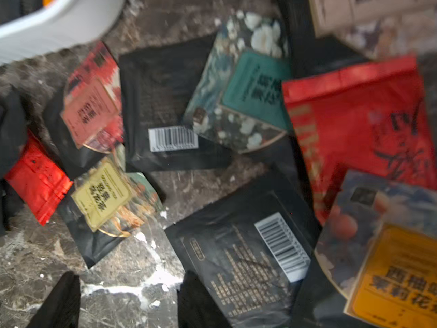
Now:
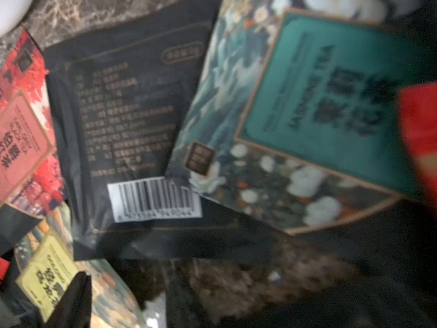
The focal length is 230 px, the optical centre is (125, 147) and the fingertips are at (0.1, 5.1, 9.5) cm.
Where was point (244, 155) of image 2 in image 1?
[220, 113]
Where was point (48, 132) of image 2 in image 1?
[116, 102]
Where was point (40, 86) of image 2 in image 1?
[111, 75]
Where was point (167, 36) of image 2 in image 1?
[187, 54]
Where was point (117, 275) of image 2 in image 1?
[146, 185]
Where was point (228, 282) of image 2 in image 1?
[209, 184]
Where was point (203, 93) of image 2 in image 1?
[203, 82]
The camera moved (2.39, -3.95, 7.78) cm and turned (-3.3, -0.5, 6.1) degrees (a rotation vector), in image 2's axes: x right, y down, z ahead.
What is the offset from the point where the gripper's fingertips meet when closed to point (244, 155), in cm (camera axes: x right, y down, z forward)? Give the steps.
Match in image 1: (220, 113)
Lens distortion: small
Corrected for the turn = (220, 113) rotated by (3.3, 0.5, -6.1) degrees = (219, 89)
Disparity in y = 89 - 155 = -66 px
Pixels from centre = 89 - 147 = -58 px
Depth = (focal length * move down - pixels from centre * move ahead) / disparity = (230 * (-3.95) - (-58) * 7.78) / (-66) = (-908.5 - (-451.24)) / (-66) = -457.26 / (-66) = 6.9 cm
Right of the camera = (x - centre x) * depth / focal length = (244 - 125) * 6.9 / 230 = 3.6 cm
Down from the camera = (y - centre y) * depth / focal length = (155 - 147) * 6.9 / 230 = 0.2 cm
Offset = (right, down, depth) - fingertips = (3.6, 0.2, 6.9) - (0.1, 5.1, 9.5) = (3.5, -4.9, -2.6) cm
If I closed now, would that point be between the fingertips? no
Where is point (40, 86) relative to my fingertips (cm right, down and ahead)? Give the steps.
Match in image 1: (111, 75)
Lens distortion: small
Corrected for the turn = (111, 75) rotated by (3.3, 0.5, -6.1) degrees = (104, 62)
Disparity in x = 104 - 40 = 64 px
Pixels from centre = 104 - 125 = -21 px
Depth = (focal length * move right - pixels from centre * move ahead) / disparity = (230 * 2.39 - (-21) * 7.78) / 64 = (549.7 - (-163.38)) / 64 = 713.08 / 64 = 11.1 cm
Right of the camera = (x - centre x) * depth / focal length = (40 - 125) * 11.1 / 230 = -4.1 cm
Down from the camera = (y - centre y) * depth / focal length = (86 - 147) * 11.1 / 230 = -2.9 cm
Offset = (right, down, depth) - fingertips = (-4.1, -2.9, 11.1) - (0.1, 5.1, 9.5) = (-4.2, -8.0, 1.6) cm
If I closed now, would that point be between the fingertips? no
